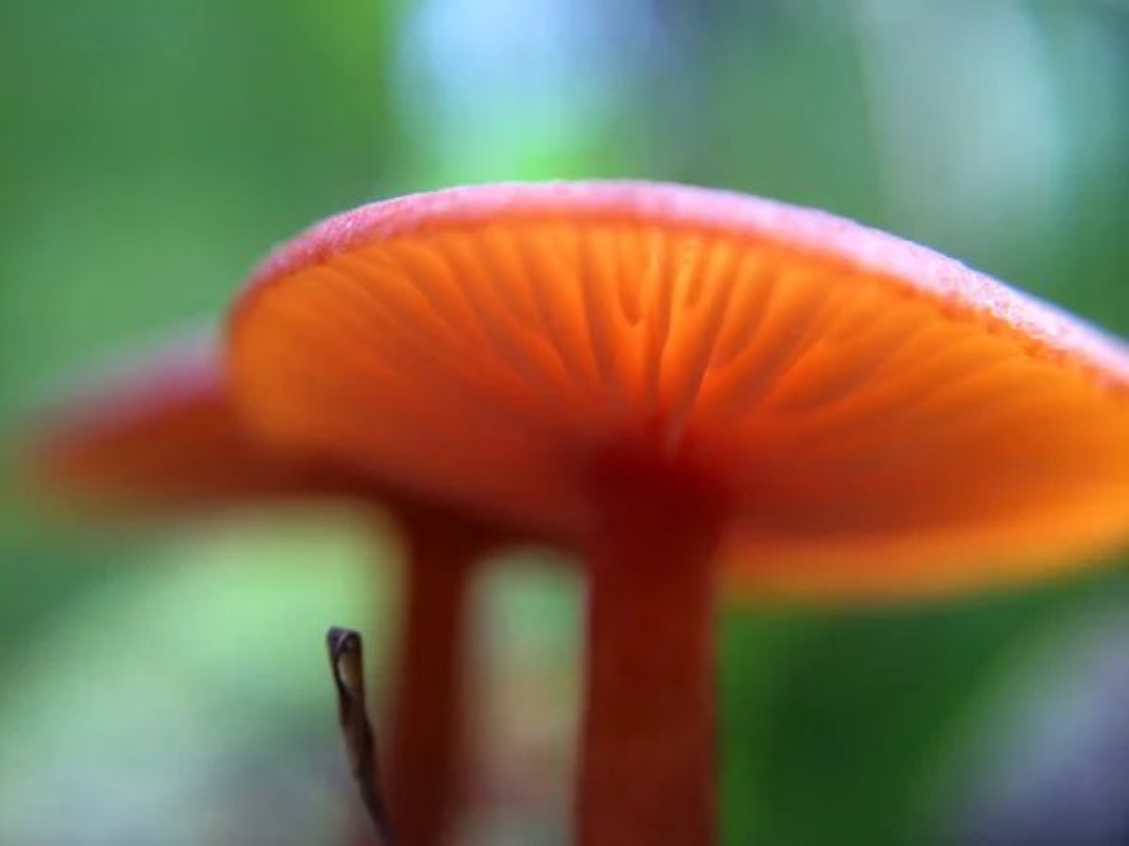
**Question:** Depth-wise, the spot at column 382, row 234 or the spot at column 420, row 649: which comes first? Format: JSON
**Answer:** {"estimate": "spot at column 382, row 234"}

**Question:** The mushroom cap seen at column 153, row 440 to the spot at column 382, row 234, how far in cm? Format: JSON
**Answer:** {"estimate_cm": 2.6}

**Question:** depth from camera for the mushroom cap seen at column 153, row 440
Measure in cm. Format: JSON
**Answer:** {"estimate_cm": 6.5}

